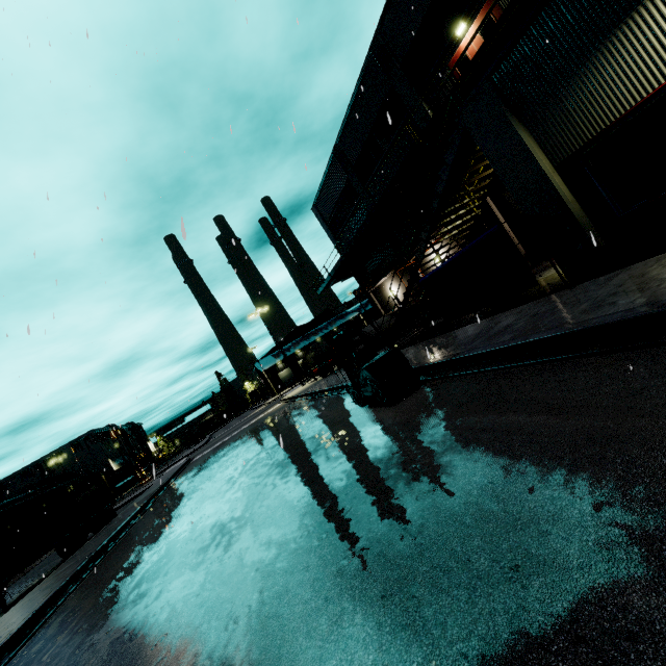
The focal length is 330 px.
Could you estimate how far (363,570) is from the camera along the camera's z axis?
124 inches

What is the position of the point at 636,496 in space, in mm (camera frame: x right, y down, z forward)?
(2046, 1105, 2246)

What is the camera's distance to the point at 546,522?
2467mm

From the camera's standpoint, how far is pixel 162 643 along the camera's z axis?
405 cm

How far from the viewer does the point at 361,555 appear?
3393mm

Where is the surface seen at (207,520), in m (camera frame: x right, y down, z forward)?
(-3.09, 4.64, 8.22)

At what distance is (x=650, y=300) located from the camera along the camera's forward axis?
4375 mm

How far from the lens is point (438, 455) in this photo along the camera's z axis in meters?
4.42

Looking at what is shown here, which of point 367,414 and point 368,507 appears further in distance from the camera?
point 367,414

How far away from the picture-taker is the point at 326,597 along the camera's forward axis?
10.2ft

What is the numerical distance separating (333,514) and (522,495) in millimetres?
2621

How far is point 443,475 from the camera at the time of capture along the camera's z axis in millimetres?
3895

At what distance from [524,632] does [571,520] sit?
85 centimetres

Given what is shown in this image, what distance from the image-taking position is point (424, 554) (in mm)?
2898

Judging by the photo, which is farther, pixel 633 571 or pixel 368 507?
pixel 368 507

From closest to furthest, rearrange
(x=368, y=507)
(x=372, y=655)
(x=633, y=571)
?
(x=633, y=571) < (x=372, y=655) < (x=368, y=507)

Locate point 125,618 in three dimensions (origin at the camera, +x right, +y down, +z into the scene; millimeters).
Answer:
(-3405, 4684, 5461)

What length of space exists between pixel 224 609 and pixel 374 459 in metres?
2.83

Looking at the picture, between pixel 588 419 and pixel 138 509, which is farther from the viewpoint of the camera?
pixel 138 509

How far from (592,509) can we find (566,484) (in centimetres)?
35

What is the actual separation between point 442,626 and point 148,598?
19.2 feet

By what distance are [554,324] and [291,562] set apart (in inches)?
218

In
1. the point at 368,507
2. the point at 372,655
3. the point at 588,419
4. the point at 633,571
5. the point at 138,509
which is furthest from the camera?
the point at 138,509
